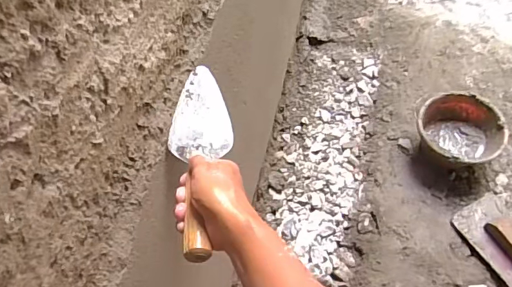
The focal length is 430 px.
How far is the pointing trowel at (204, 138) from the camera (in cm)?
57.6
